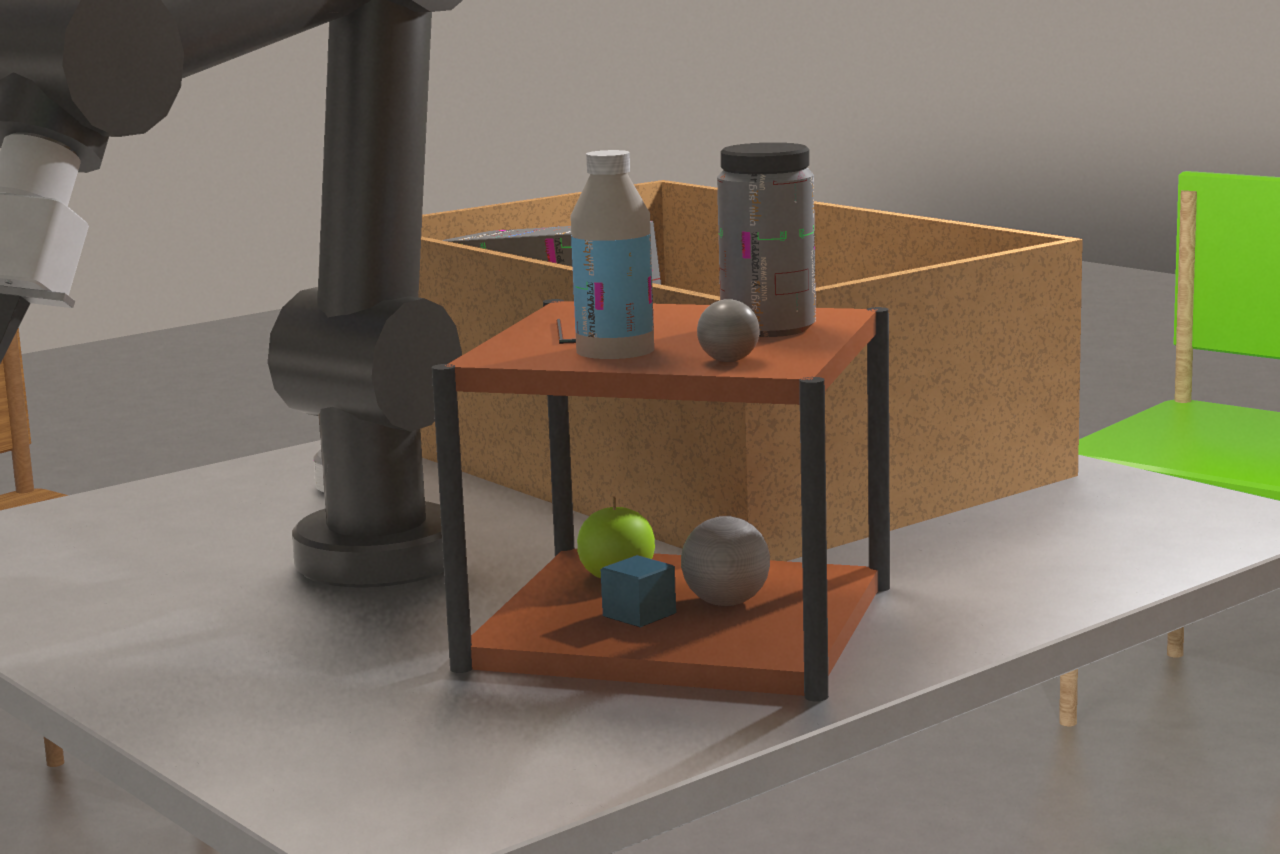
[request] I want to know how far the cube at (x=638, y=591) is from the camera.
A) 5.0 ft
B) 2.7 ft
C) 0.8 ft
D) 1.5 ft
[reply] A)
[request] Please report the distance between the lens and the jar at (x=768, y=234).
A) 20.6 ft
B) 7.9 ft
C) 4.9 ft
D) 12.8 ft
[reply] C)
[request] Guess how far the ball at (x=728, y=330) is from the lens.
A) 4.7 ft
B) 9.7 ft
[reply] A)
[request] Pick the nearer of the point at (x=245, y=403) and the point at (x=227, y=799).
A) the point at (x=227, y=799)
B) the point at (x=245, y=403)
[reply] A)
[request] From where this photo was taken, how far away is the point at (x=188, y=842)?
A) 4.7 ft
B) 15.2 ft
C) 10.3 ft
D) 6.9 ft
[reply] C)
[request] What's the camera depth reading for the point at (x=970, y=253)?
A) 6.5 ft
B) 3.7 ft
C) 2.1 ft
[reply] A)
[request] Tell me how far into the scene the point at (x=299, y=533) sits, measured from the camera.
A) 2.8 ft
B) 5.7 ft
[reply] B)
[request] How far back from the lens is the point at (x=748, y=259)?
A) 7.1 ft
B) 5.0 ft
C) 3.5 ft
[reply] B)
